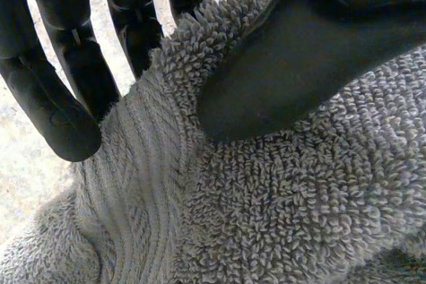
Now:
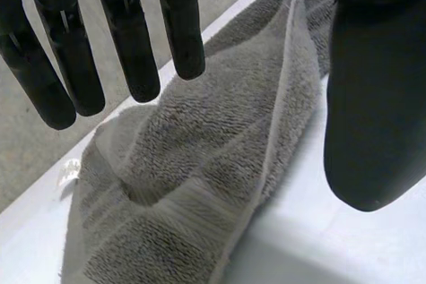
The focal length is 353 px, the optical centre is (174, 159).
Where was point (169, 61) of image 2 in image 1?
hidden
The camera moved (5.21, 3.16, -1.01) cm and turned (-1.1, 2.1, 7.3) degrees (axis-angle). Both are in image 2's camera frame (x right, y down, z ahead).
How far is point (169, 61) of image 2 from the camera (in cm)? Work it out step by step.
Match in image 1: hidden, so can't triangulate
Depth by eye ~ 71.2 cm
